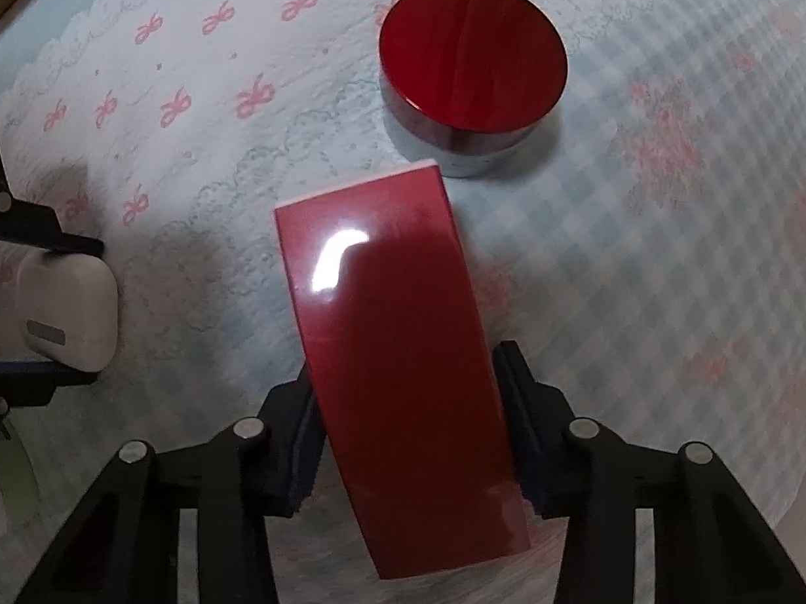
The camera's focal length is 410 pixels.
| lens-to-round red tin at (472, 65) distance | 9.2 centimetres |
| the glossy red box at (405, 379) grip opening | 3.9 centimetres |
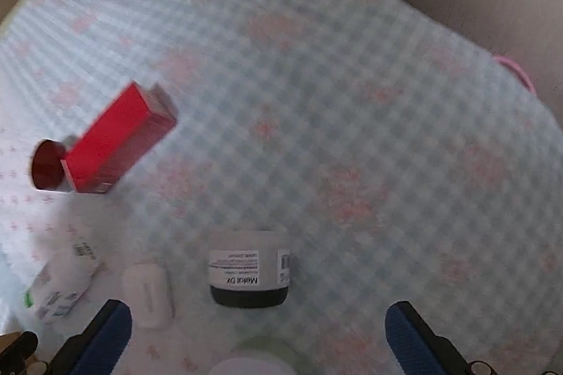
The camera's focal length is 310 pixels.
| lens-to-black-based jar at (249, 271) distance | 19.2 centimetres |
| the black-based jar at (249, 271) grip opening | 5.6 centimetres |
